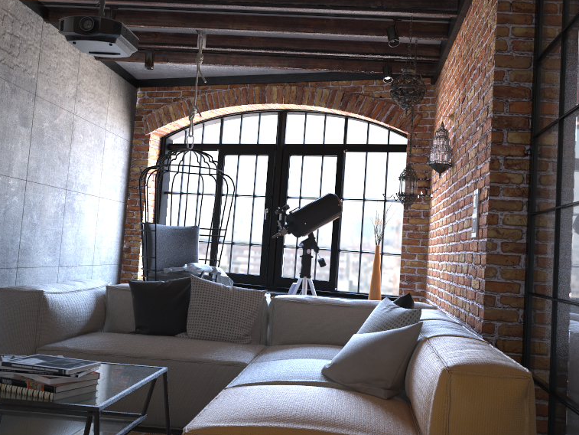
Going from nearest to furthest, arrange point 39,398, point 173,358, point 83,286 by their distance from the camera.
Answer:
point 39,398
point 173,358
point 83,286

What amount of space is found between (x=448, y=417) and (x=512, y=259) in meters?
1.39

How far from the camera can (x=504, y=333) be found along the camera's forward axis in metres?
3.23

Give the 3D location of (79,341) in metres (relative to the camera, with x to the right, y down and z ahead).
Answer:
(-1.13, 0.66, 3.72)

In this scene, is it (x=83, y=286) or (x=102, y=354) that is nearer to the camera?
(x=102, y=354)

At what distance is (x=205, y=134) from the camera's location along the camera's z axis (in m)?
45.5

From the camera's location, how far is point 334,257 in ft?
22.4

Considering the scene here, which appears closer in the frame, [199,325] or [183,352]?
[183,352]

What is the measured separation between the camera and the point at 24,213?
530cm

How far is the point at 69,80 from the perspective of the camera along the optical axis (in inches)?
232

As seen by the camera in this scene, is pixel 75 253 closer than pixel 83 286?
No

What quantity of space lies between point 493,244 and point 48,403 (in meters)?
2.10

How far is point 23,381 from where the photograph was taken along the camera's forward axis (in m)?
2.30

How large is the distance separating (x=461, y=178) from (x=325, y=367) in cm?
186

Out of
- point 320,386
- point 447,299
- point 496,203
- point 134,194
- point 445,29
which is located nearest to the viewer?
point 320,386

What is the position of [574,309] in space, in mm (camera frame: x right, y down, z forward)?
(1066, 343, 2520)

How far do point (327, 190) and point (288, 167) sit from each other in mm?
38183

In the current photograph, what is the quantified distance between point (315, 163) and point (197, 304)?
41.6 meters

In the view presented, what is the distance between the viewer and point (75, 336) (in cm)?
391

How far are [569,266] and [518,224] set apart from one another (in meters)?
0.68

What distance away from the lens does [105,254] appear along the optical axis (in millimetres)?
7020

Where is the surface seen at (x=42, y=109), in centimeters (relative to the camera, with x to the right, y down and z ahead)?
(-197, -86, 545)

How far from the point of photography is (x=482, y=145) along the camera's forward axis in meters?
3.53
